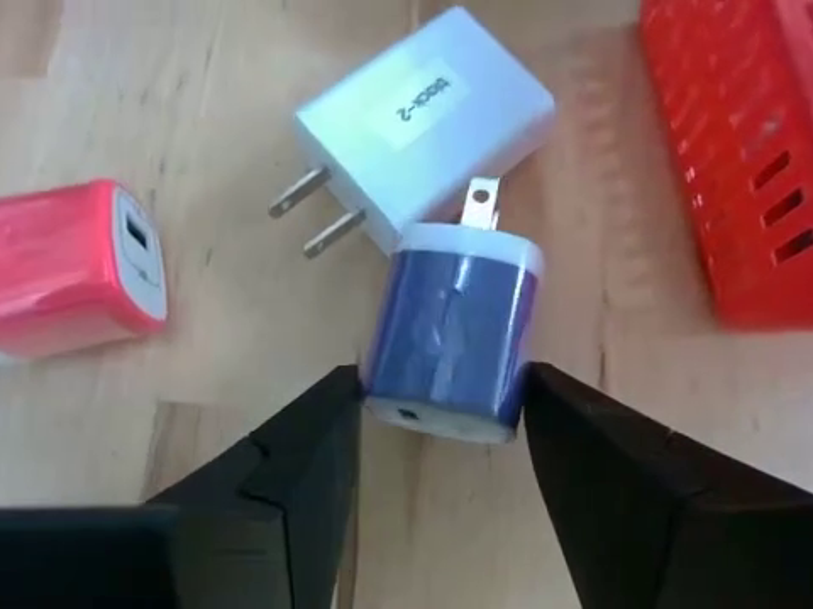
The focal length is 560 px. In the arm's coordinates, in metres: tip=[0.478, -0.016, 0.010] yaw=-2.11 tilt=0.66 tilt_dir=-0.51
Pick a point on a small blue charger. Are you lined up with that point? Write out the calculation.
Small blue charger: at (442, 369)
Going straight down, the gripper lands at: (453, 393)
Offset right in the picture: about -0.002 m
Offset up in the picture: about 0.002 m
Picture right, in the arm's axes = (cos(yaw), sin(yaw)) = (cos(-2.11), sin(-2.11)) = (-0.513, -0.858)
Picture up, in the arm's axes = (-sin(yaw), cos(yaw)) = (0.858, -0.513)
Move = offset right * picture right + offset up * picture up = -0.002 * (-0.513, -0.858) + 0.002 * (0.858, -0.513) = (0.003, 0.001) m
Goal = tip + move = (0.478, -0.016) + (0.003, 0.001) = (0.481, -0.015) m
Length of the move = sqrt(0.003^2 + 0.001^2) = 0.003 m
Lined up (within 0.02 m)? 0.003 < 0.02, so yes
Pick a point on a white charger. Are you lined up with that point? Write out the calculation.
White charger: at (431, 120)
Going straight down, the gripper lands at: (453, 393)
Offset right in the picture: about -0.003 m
Offset up in the picture: about 0.056 m
Picture right, in the arm's axes = (cos(yaw), sin(yaw)) = (cos(-2.11), sin(-2.11)) = (-0.513, -0.858)
Picture up, in the arm's axes = (-sin(yaw), cos(yaw)) = (0.858, -0.513)
Move = offset right * picture right + offset up * picture up = -0.003 * (-0.513, -0.858) + 0.056 * (0.858, -0.513) = (0.050, -0.026) m
Goal = tip + move = (0.478, -0.016) + (0.050, -0.026) = (0.528, -0.042) m
Length of the move = sqrt(0.050^2 + (-0.026)^2) = 0.056 m
Lined up (within 0.02 m)? 0.056 >= 0.02, so no
